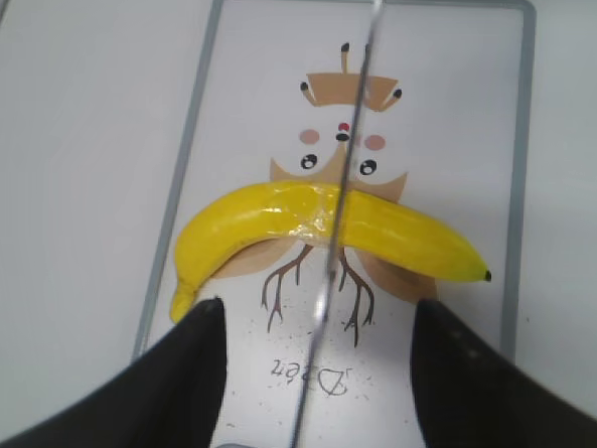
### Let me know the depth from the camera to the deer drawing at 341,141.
13.0 inches

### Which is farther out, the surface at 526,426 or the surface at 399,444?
the surface at 399,444

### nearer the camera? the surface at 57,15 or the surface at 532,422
the surface at 532,422

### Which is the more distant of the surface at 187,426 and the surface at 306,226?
the surface at 306,226

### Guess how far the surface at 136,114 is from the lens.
14.4 inches

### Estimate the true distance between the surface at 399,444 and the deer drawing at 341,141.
7.4 inches

